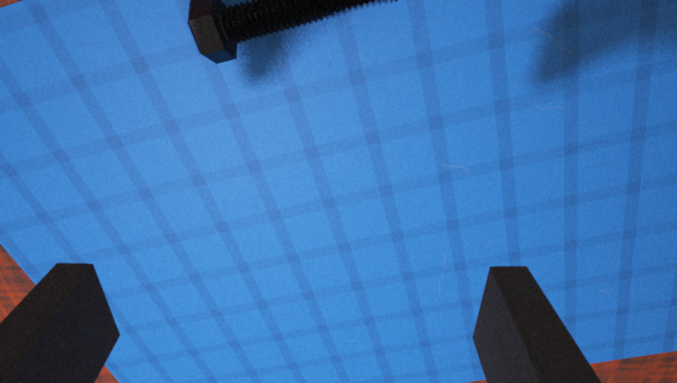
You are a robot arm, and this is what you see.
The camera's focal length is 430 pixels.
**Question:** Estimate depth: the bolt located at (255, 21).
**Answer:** It's about 13.8 cm away.

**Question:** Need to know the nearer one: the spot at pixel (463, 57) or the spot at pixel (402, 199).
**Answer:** Looks like the spot at pixel (463, 57).

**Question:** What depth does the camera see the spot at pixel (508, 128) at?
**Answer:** I'd say 17.0 cm.

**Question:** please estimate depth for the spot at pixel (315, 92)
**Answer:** Its depth is about 16.4 cm.

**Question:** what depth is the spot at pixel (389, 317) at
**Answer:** Somewhere near 22.7 cm.

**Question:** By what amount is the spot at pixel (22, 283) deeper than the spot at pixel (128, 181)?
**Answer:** 3.3 cm more distance.

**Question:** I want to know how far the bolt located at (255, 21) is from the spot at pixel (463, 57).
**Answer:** Estimated: 7.4 cm.

